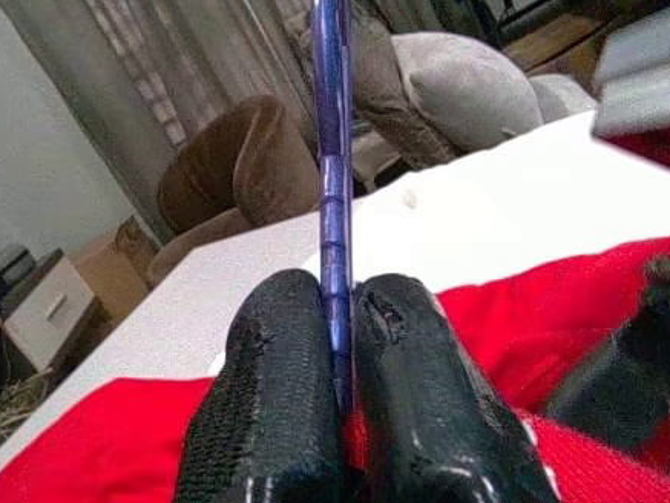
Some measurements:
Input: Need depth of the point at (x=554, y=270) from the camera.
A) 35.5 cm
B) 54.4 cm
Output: A) 35.5 cm
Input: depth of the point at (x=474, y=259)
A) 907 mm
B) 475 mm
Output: B) 475 mm
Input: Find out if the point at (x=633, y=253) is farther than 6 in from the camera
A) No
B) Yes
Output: B) Yes
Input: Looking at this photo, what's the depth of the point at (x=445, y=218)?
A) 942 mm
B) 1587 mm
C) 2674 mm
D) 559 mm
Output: D) 559 mm
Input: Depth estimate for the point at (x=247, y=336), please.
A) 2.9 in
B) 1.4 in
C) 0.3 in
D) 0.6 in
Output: A) 2.9 in
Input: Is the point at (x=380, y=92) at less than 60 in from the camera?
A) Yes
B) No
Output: A) Yes
